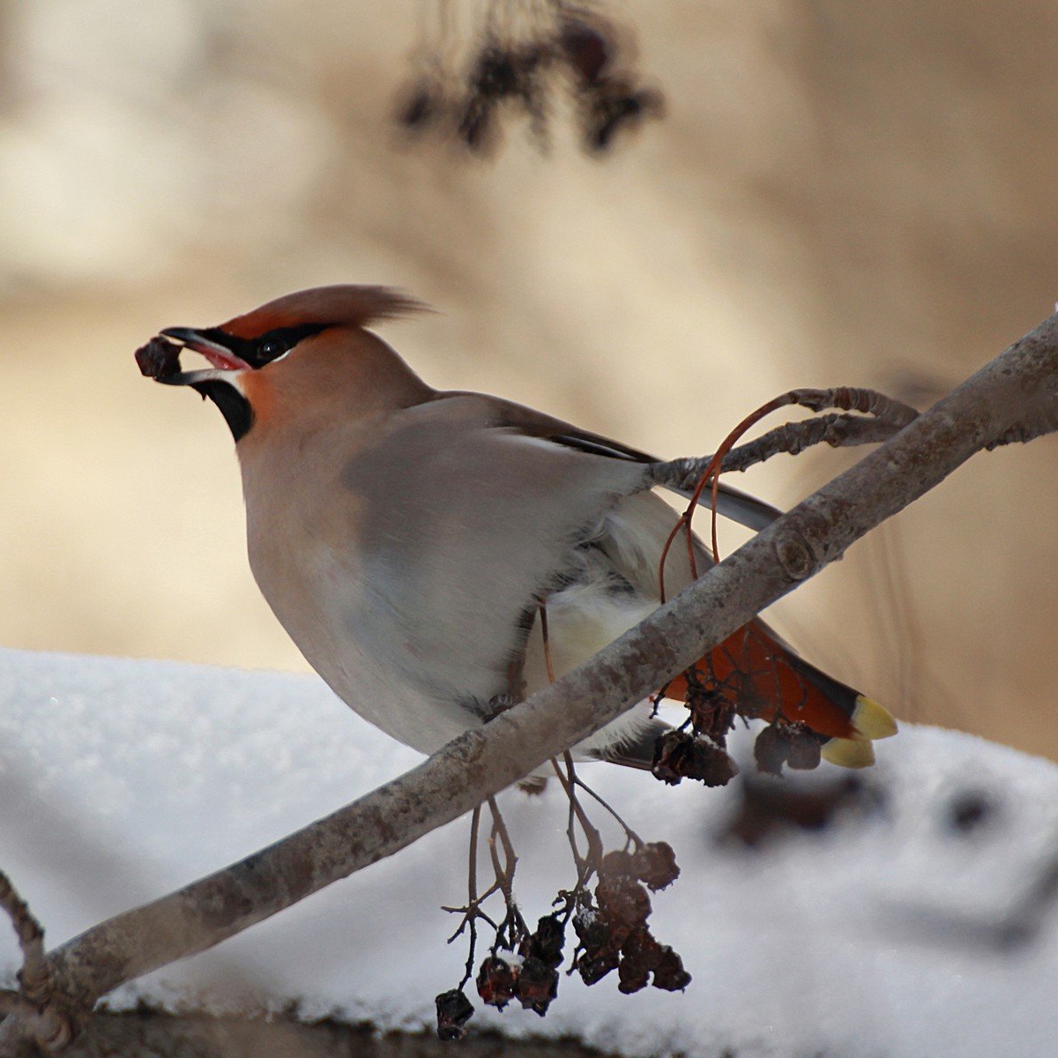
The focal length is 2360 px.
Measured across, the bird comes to 7.1 cm.
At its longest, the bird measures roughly 17.0 cm.
